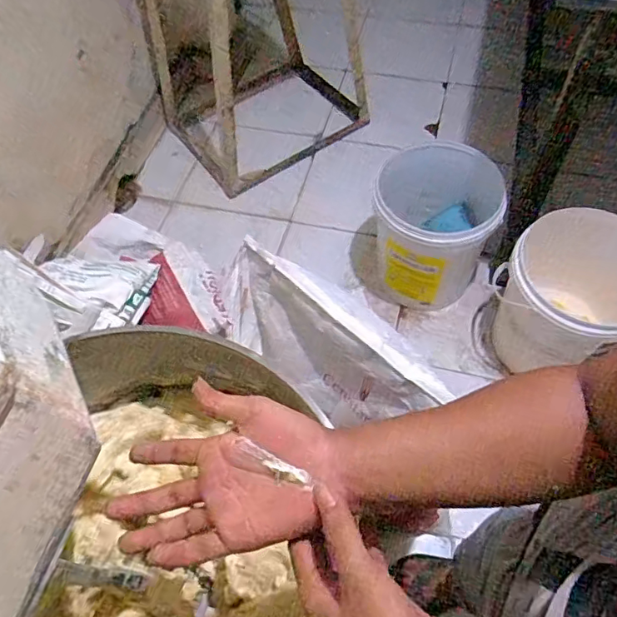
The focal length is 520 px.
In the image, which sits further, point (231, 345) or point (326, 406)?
point (326, 406)

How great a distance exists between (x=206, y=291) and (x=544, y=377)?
1056 millimetres

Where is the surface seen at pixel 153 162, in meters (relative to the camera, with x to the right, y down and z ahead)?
(-0.610, -0.577, 2.064)

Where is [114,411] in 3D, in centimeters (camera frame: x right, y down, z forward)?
(-24.2, 12.9, 66.3)

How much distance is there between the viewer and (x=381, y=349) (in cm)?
66.5

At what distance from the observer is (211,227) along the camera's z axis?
1.85 metres

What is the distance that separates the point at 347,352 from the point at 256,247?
20.4 cm

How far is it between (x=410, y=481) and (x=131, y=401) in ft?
1.54

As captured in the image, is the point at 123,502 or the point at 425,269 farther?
the point at 425,269

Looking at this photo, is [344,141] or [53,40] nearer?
[53,40]

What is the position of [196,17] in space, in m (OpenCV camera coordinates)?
(-0.423, -1.102, 1.957)

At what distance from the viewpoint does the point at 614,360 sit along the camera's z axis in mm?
335

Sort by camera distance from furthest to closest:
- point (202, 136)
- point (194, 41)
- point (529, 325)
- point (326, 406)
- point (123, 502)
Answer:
point (202, 136)
point (194, 41)
point (529, 325)
point (326, 406)
point (123, 502)

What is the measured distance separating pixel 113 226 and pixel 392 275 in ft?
2.71

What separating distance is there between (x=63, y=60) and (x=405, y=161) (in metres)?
1.12

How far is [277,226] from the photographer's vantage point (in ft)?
5.71

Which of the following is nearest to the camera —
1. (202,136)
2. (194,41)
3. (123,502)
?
(123,502)

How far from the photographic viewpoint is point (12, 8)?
1.43m

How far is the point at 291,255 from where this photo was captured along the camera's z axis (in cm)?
171.4

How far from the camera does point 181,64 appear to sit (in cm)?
210.3

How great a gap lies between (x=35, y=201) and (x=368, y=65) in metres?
1.40

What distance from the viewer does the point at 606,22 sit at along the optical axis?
2.529ft

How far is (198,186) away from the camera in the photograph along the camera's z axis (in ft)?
7.01
